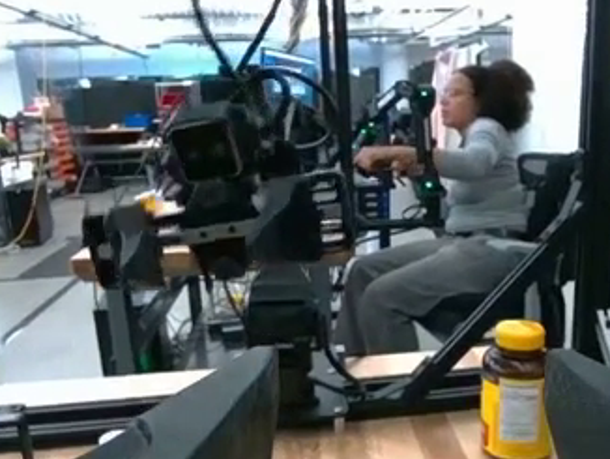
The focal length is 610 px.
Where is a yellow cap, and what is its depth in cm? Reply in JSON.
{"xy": [521, 332], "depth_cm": 58.9}
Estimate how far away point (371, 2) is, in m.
4.765
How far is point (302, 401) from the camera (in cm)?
69.2
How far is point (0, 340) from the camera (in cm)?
332.1
